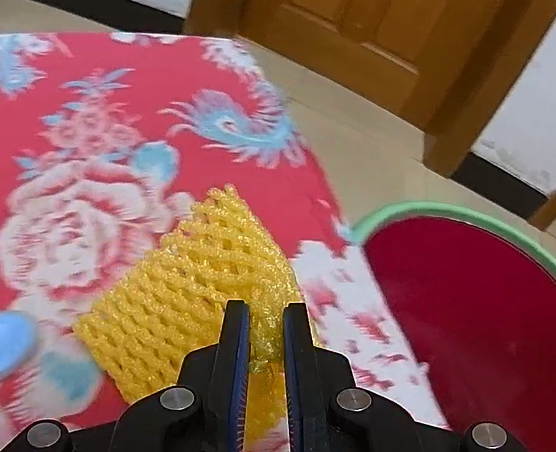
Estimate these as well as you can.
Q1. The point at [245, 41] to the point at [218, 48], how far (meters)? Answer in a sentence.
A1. The distance separating the point at [245, 41] and the point at [218, 48] is roughly 1.256 m.

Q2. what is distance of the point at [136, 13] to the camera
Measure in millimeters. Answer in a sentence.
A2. In this image, the depth of the point at [136, 13] is roughly 1285 mm.

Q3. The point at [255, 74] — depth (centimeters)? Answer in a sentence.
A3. Along the camera's viewing axis, the point at [255, 74] is 34.3 cm out.

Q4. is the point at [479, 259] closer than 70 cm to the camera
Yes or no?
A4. yes

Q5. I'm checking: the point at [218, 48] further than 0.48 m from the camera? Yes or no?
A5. no

